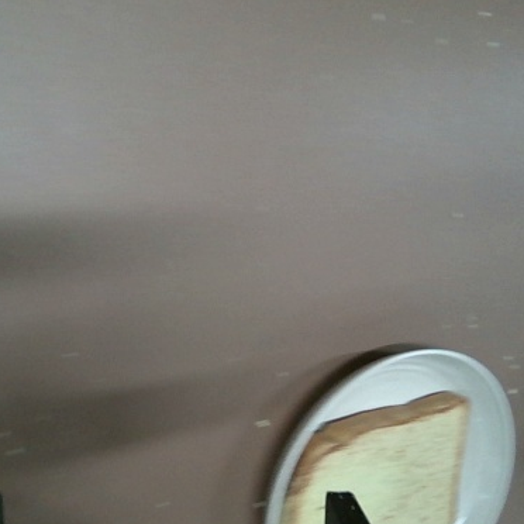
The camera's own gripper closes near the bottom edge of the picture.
forward gripper travel left to the bread slice at pixel (395,457) (metres): 0.179
the bread slice at pixel (395,457) side-to-side offset from the jaws (metres; count left as positive): -0.134
